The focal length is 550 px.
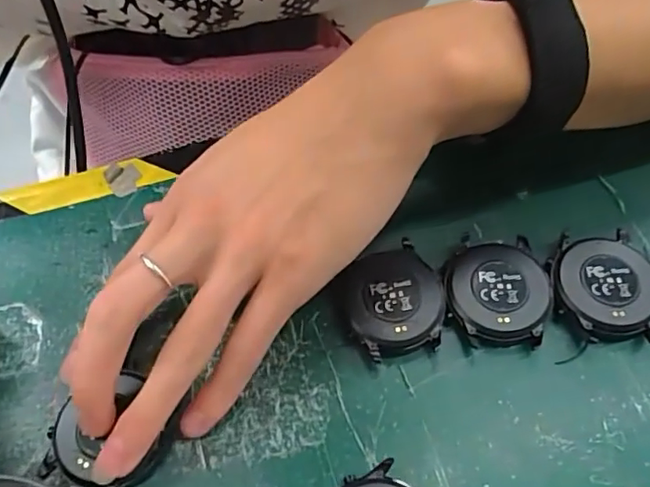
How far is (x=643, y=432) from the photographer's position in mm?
215

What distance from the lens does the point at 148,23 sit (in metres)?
0.33

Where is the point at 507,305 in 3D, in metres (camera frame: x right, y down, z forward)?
(0.077, 0.026, 0.233)

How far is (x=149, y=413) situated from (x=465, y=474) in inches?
4.79

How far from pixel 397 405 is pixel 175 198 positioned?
0.407 feet

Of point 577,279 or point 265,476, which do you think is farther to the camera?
point 577,279

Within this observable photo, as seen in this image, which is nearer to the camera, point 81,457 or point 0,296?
point 81,457

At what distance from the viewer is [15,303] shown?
0.26 meters

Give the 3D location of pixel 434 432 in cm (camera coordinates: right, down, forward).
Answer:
(4.3, 7.5, 22.0)

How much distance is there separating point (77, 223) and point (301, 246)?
14.2cm

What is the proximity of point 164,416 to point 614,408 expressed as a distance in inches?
6.91

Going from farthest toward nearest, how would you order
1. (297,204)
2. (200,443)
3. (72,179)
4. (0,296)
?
(72,179), (0,296), (200,443), (297,204)

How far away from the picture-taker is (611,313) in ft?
0.76

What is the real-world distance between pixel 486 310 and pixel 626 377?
2.44 inches

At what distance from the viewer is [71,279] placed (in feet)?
0.86

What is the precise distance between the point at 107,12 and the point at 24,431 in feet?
0.75

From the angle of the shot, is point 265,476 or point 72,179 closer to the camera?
point 265,476

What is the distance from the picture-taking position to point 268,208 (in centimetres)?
19.9

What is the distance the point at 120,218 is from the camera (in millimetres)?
280

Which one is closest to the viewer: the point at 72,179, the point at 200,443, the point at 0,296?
the point at 200,443

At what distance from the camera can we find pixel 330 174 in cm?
20.0

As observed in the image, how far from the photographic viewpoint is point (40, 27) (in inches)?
13.82

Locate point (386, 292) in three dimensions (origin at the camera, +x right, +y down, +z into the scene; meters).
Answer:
(0.027, 0.021, 0.238)
